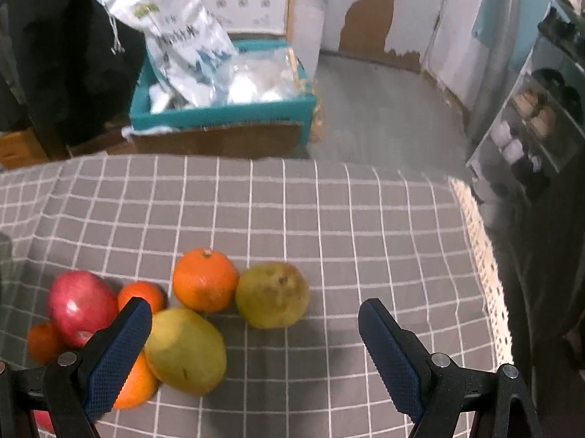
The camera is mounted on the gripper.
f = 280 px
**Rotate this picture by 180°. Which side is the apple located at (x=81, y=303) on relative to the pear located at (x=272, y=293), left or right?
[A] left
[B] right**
[B]

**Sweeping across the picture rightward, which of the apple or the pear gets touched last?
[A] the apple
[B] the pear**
[B]

